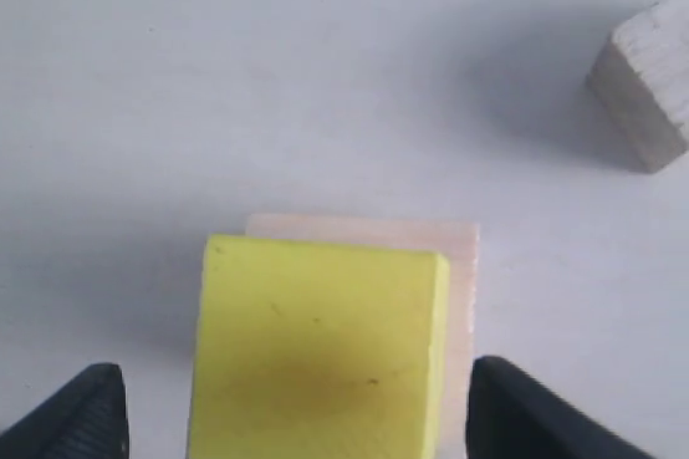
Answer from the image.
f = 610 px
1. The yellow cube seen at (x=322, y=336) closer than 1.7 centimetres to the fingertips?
No.
